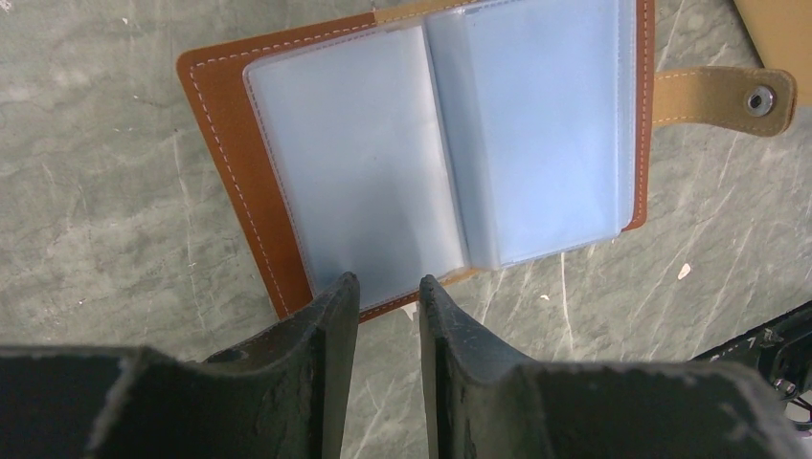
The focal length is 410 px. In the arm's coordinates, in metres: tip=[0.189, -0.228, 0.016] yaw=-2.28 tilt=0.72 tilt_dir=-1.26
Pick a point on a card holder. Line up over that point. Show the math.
Card holder: pixel (427, 129)
Going straight down, the gripper lands at: (384, 277)
Error right in the image ≈ 0.014 m
Error up in the image ≈ 0.053 m
Image right, in the arm's axes = (cos(yaw), sin(yaw)) = (cos(-2.28), sin(-2.28)) = (-0.651, -0.759)
Image up, in the arm's axes = (-sin(yaw), cos(yaw)) = (0.759, -0.651)
Move = error right * image right + error up * image up = 0.014 * (-0.651, -0.759) + 0.053 * (0.759, -0.651) = (0.031, -0.045) m
Goal = tip + move = (0.189, -0.228) + (0.031, -0.045) = (0.220, -0.273) m
Length of the move = sqrt(0.031^2 + (-0.045)^2) = 0.055 m
Already lined up (within 0.02 m)? 0.055 >= 0.02, so no
